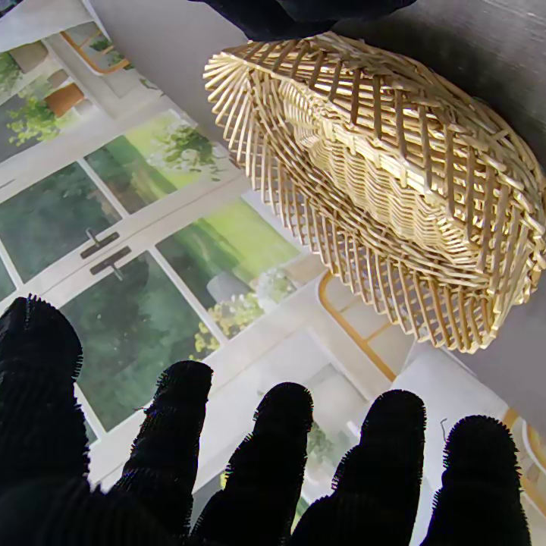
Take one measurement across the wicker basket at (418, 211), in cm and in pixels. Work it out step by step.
Real size ≈ 23.6 cm
Edges: (251, 42), (527, 297)
Size in pixels = sqrt((527 - 251)^2 + (297 - 42)^2) = 376 px
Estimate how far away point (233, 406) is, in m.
0.550
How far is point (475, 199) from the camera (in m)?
0.201
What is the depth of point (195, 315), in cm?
61.5
